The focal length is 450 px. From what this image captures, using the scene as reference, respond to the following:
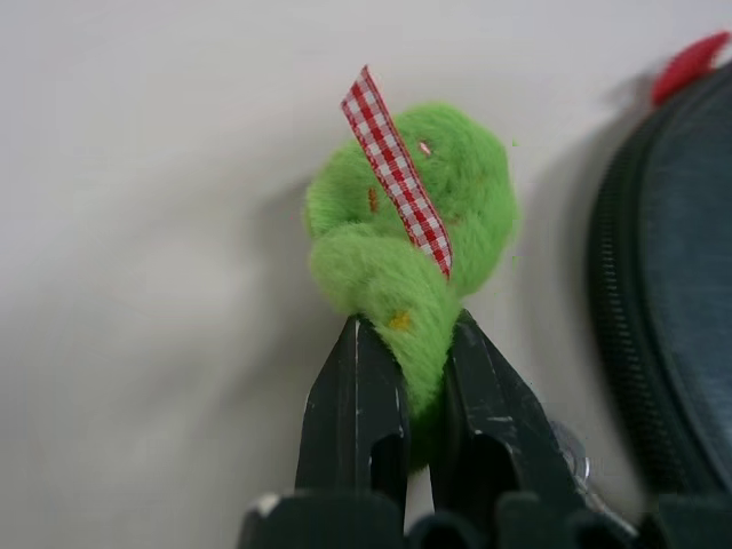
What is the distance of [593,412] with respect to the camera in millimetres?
105

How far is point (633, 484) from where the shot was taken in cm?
9.9

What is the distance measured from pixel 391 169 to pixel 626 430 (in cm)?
8.1

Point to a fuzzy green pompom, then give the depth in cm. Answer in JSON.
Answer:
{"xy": [412, 247], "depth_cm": 8.8}

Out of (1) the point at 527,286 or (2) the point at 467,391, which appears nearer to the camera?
(2) the point at 467,391

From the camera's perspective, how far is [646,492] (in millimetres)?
99

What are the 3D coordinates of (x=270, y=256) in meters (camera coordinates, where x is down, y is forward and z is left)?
(-0.005, 0.120, 0.026)

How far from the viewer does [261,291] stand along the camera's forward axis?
0.378 feet

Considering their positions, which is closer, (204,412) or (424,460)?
(424,460)

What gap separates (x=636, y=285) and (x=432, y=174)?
2.26 inches

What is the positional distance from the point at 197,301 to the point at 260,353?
23 millimetres

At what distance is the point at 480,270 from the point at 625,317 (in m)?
0.039

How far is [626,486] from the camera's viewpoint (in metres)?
0.099

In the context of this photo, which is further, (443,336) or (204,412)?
(204,412)

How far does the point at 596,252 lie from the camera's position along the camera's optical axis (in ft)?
0.397

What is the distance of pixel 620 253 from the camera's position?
4.57 inches

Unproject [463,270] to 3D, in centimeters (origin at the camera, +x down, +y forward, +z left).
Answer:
(-0.1, 9.9, -2.1)

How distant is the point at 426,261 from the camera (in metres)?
0.084
